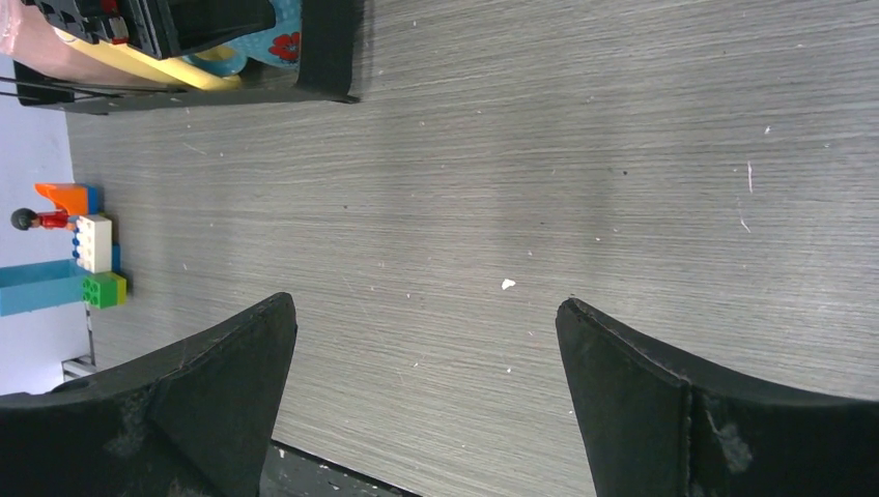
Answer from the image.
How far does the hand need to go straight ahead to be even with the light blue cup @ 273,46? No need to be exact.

21 centimetres

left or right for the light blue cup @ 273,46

left

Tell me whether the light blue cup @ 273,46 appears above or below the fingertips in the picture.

above

